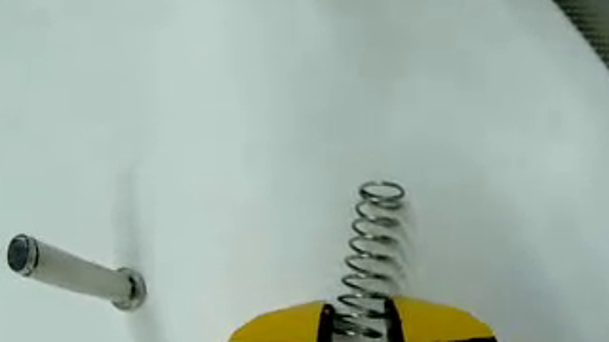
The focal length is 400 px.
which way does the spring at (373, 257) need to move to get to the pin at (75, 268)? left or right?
left

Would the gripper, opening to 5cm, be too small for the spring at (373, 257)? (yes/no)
No.

